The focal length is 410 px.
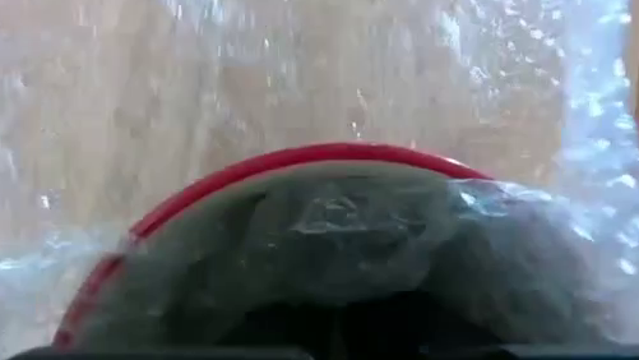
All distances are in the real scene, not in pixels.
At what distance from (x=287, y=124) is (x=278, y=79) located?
1.6cm

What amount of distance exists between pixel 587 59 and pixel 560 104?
0.84 inches

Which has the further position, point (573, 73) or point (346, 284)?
point (573, 73)

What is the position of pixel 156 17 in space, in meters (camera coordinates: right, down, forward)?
(-0.055, -0.055, 0.139)

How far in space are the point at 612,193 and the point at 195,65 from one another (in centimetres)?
16.6

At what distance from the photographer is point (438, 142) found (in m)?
0.15

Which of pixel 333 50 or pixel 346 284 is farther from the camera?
pixel 333 50

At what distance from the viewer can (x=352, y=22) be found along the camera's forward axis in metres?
0.15

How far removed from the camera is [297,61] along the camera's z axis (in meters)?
0.15

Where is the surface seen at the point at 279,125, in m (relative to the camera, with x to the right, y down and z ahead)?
(-0.014, -0.019, 0.145)

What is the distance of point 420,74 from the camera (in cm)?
15.4

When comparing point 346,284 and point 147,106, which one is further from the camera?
point 147,106

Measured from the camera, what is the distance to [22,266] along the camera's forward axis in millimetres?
128

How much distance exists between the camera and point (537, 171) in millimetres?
161

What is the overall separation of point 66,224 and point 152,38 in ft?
0.22

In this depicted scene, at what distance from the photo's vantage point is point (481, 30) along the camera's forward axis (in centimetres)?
15.8

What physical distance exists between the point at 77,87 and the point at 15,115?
0.070 feet

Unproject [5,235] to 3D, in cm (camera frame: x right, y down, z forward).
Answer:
(-10.2, 1.8, 13.0)

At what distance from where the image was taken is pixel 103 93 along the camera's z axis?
0.14 meters

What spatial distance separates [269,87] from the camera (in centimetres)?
14.5

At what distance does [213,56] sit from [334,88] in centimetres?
4.3
